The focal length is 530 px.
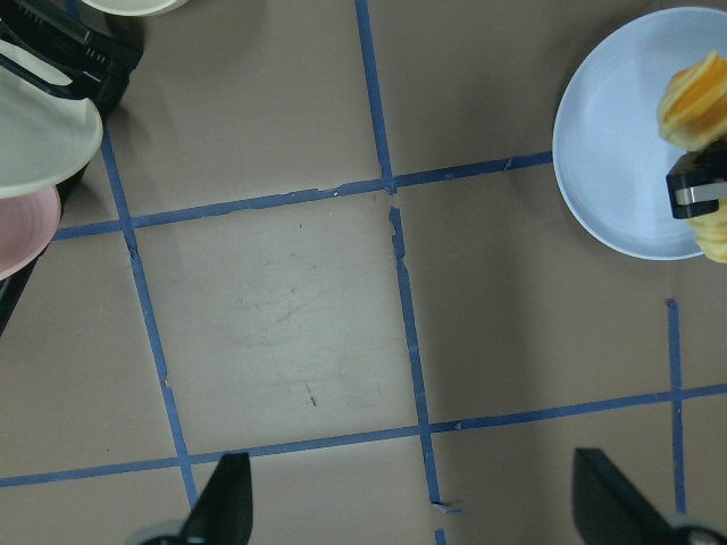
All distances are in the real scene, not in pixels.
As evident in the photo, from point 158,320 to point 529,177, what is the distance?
0.368 meters

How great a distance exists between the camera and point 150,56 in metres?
0.449

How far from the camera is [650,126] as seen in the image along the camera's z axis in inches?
17.65

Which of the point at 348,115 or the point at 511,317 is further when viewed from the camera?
the point at 511,317

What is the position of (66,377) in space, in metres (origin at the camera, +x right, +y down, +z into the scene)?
(-0.296, 0.104, 0.514)

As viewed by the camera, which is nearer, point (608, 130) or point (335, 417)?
point (608, 130)

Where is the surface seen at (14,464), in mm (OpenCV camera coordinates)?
(-363, 198, 535)

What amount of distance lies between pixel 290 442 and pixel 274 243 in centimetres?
20.0

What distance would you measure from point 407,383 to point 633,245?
0.238 meters

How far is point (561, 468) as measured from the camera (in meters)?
0.522

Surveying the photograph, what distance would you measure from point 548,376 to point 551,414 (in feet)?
0.133

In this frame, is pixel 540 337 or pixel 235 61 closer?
pixel 235 61

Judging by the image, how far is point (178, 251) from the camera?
0.485 meters

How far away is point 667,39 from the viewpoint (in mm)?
427

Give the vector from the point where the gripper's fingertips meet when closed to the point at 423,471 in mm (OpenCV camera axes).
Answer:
(43, 142, 365)

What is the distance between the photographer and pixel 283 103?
45.5 centimetres

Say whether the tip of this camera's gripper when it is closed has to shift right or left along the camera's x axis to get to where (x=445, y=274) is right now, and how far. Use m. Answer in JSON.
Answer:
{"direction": "right", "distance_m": 0.059}

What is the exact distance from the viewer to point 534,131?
455mm

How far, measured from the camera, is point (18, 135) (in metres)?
0.396

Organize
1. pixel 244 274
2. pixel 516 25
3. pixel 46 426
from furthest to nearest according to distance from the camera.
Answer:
pixel 46 426
pixel 244 274
pixel 516 25

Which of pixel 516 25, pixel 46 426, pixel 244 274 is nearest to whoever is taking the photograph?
pixel 516 25

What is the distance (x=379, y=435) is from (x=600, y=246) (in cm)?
27.4

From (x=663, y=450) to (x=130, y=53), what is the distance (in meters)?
0.612

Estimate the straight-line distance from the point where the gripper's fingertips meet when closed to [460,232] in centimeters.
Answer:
33.6

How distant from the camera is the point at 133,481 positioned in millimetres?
536

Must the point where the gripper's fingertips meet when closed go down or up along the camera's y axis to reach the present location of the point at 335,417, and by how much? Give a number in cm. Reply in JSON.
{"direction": "down", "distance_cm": 8.5}

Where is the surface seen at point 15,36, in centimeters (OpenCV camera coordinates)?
(-26.8, -17.8, 39.6)
